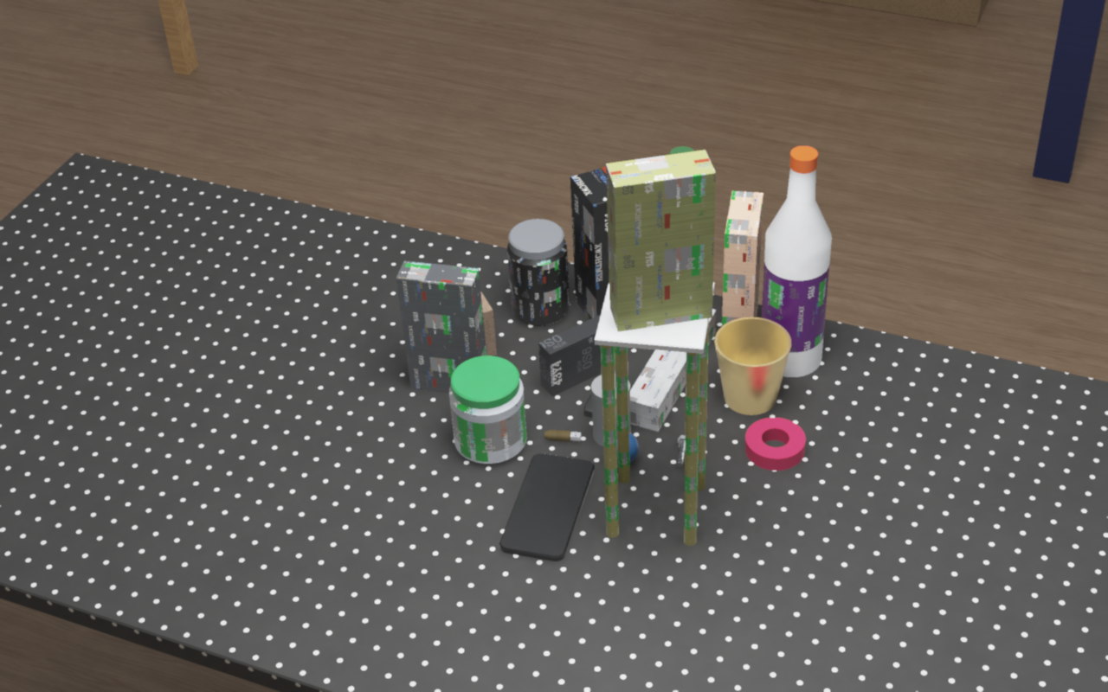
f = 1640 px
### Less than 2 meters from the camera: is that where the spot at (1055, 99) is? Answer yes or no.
no

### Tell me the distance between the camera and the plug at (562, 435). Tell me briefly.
The plug at (562, 435) sits 1.93 meters from the camera.

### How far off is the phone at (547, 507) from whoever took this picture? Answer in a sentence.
The camera sees the phone at (547, 507) at a depth of 1.84 meters.

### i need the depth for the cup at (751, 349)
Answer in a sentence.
The photo places the cup at (751, 349) at a depth of 1.97 meters.

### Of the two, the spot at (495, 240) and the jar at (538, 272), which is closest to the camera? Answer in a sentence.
Between the spot at (495, 240) and the jar at (538, 272), the one closer to the camera is the jar at (538, 272).

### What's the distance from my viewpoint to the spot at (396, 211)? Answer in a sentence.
From the lens, the spot at (396, 211) is about 3.60 meters away.

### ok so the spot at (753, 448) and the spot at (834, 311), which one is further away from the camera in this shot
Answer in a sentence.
In terms of distance to the camera, between the spot at (753, 448) and the spot at (834, 311) the larger belongs to the spot at (834, 311).

